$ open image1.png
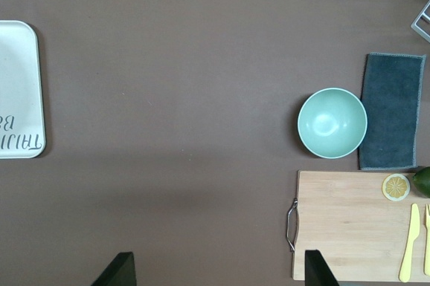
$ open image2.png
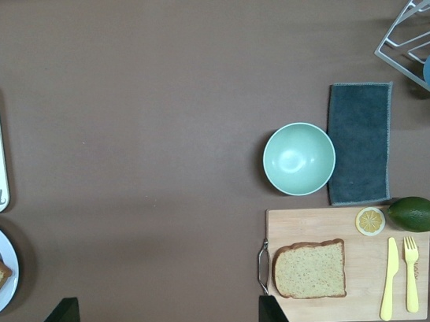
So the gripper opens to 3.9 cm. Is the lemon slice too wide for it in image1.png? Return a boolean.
true
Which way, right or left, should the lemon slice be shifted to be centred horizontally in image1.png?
left
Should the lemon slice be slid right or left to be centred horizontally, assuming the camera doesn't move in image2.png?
left
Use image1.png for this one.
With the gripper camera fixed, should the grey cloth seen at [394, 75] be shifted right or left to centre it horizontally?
left
